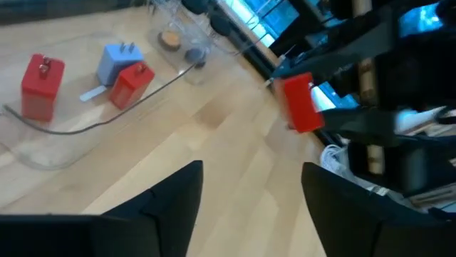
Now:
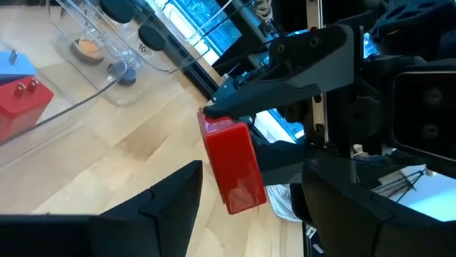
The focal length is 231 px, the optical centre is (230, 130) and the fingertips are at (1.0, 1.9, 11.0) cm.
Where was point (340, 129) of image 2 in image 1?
[382, 92]
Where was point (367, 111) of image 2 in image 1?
[406, 70]
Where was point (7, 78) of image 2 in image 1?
[129, 63]
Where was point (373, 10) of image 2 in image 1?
out of view
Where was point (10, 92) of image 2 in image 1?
[132, 72]
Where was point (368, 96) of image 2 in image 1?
[406, 61]
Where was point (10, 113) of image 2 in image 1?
[132, 87]
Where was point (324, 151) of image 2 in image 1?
[374, 108]
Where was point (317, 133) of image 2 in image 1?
[365, 99]
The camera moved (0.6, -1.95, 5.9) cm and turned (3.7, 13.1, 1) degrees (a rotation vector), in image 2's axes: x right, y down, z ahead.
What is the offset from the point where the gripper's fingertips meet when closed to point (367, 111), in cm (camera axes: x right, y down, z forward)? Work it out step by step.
Match in image 1: (406, 70)
Lens distortion: small
Corrected for the turn = (406, 70) rotated by (-3.7, -13.1, -1) degrees = (331, 90)
Disparity in x = 331 − 367 = -36 px
Pixels from centre = 331 − 230 = 101 px
Depth = (focal length × move right − pixels from centre × move ahead) ÷ disparity = (231 × 0.6 − 101 × 5.9) ÷ (-36) = (138.6 − 595.9) ÷ (-36) = -457.3 ÷ (-36) = 12.7 cm
Right of the camera = (x − centre x) × depth ÷ focal length = (367 − 230) × 12.7 ÷ 231 = 7.5 cm
Down from the camera = (y − centre y) × depth ÷ focal length = (111 − 130) × 12.7 ÷ 231 = -1.0 cm
From the fingertips = (right, down, depth) − fingertips = (7.5, -1.0, 12.7) − (1.0, 1.9, 11.0) = (6.5, -2.9, 1.7) cm
Between the fingers? no
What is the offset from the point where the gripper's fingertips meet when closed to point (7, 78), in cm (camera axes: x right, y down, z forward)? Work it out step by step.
Match in image 1: (129, 63)
Lens distortion: small
Corrected for the turn = (129, 63) rotated by (-3.7, -13.1, -1) degrees = (59, 73)
Disparity in x = 59 − 7 = 52 px
Pixels from centre = 59 − 230 = -171 px
Depth = (focal length × move right − pixels from centre × move ahead) ÷ disparity = (231 × 0.6 − (-171) × 5.9) ÷ 52 = (138.6 − (-1008.9)) ÷ 52 = 1147.5 ÷ 52 = 22.1 cm
Right of the camera ≈ -21.5 cm
Down from the camera ≈ -5.0 cm
From the fingertips = (right, down, depth) − fingertips = (-21.5, -5.0, 22.1) − (1.0, 1.9, 11.0) = (-22.5, -6.9, 11.1) cm
Between the fingers? no
